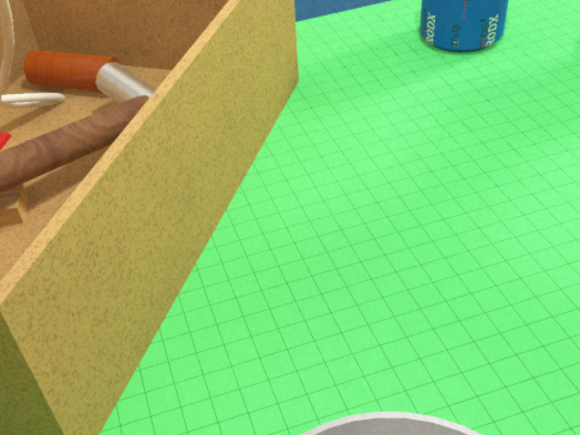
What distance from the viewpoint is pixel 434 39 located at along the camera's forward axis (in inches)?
24.98

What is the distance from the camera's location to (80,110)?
0.601 m

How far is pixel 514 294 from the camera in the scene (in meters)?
0.418

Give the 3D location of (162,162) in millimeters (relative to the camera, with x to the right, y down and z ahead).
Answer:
(-70, -30, 388)

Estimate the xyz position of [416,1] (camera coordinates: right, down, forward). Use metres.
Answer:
(0.124, -0.212, 0.718)

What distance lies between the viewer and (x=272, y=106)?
55.9 cm

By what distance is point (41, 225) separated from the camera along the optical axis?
1.604ft

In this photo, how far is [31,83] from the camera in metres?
0.631

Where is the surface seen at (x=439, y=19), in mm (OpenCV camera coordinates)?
(127, -168, 620)

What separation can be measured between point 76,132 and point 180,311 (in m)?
0.163

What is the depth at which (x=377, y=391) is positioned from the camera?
0.372 metres

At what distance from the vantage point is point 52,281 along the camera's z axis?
0.992ft

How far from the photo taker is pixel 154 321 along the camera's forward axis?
0.407 metres

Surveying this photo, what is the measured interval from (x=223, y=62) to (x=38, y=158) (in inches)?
5.65
